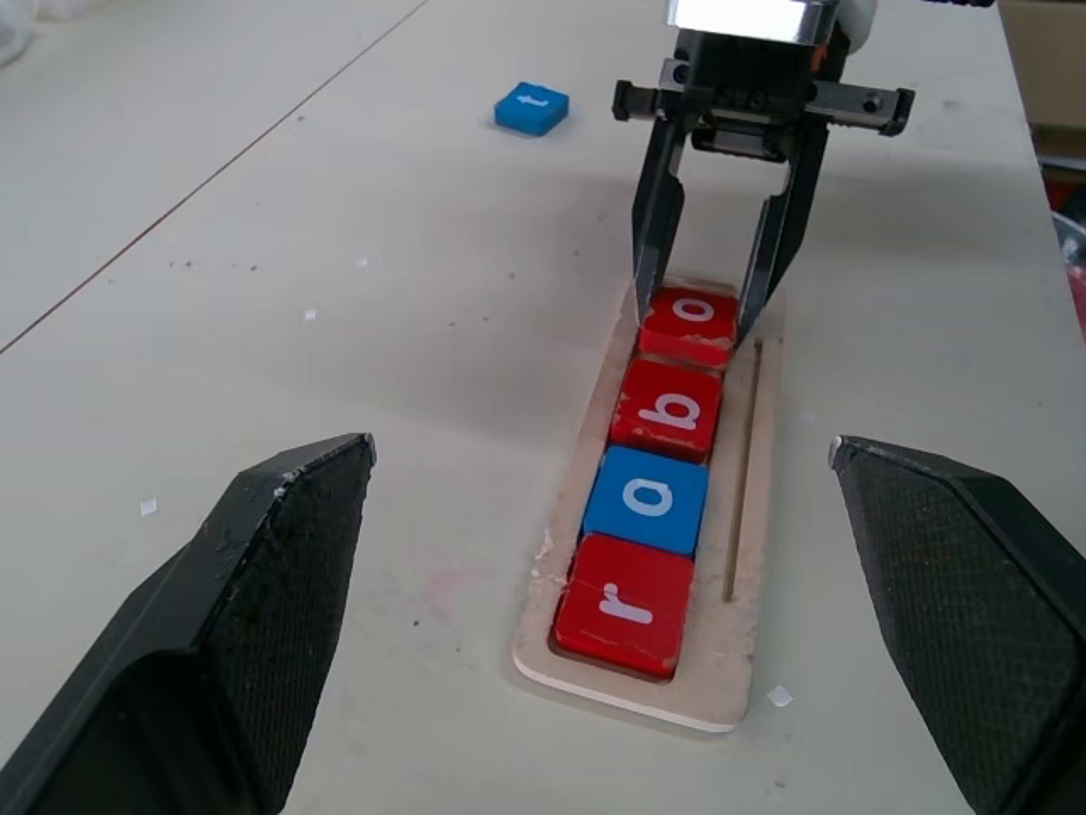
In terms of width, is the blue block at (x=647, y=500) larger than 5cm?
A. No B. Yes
A

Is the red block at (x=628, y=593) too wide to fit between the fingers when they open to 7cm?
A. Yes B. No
B

